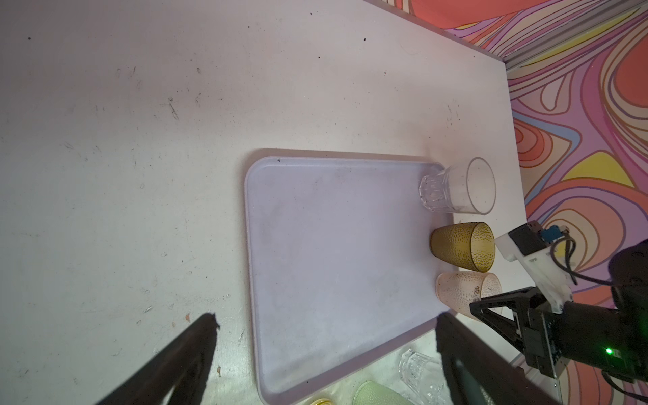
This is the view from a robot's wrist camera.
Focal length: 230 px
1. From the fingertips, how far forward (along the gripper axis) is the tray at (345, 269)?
0.181 m
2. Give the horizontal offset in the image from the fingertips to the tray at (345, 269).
right 0.029 m
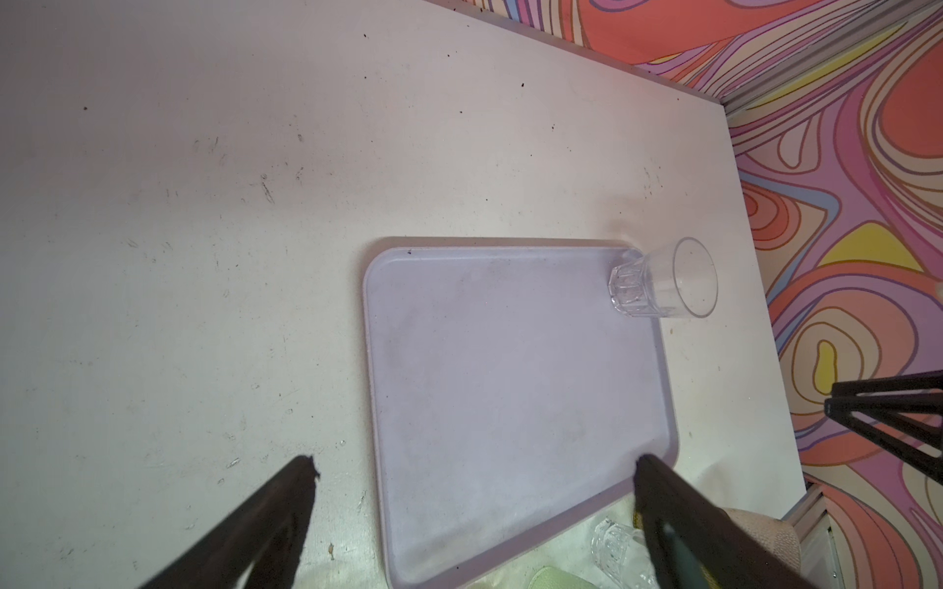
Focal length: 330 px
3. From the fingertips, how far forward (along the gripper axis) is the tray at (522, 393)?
0.193 m
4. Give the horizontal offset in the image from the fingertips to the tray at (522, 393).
right 0.051 m
